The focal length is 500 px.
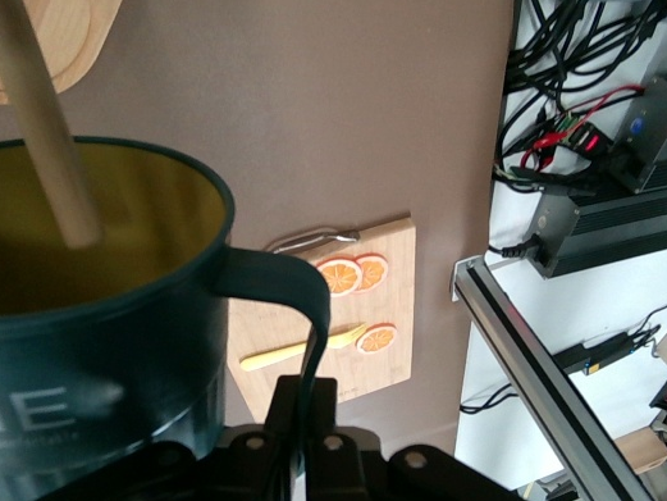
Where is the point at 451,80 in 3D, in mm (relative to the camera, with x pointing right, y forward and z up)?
(103, 430, 149)

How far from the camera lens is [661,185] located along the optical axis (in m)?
0.550

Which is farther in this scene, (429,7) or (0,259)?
(429,7)

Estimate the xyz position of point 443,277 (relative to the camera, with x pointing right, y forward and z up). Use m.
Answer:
(0.139, 0.629, -0.034)

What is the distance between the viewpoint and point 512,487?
1.553 metres

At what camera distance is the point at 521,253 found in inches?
24.43

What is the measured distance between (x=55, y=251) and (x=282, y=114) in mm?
277

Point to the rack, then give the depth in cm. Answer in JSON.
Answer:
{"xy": [32, 104], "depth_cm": 10.4}

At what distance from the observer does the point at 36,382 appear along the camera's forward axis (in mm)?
90

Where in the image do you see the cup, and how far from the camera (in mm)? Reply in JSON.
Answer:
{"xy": [64, 346], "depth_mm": 88}

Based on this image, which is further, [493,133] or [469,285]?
[469,285]

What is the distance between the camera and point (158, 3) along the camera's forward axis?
31.8cm

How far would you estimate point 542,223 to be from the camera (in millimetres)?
603

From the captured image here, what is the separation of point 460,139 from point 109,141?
39.3cm

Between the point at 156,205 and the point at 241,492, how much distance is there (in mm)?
86

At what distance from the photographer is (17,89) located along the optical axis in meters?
0.102

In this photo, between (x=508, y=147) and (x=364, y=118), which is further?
(x=508, y=147)

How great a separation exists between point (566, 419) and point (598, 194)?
24.7cm

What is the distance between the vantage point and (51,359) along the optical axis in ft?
0.290
